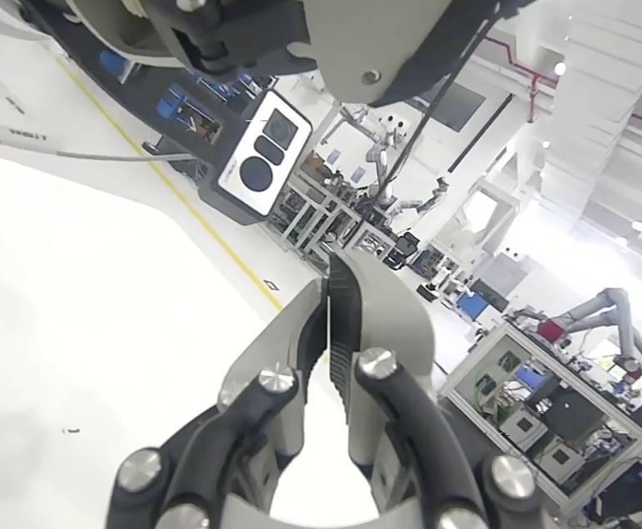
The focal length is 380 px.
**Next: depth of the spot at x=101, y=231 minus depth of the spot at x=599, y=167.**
-5.68 m

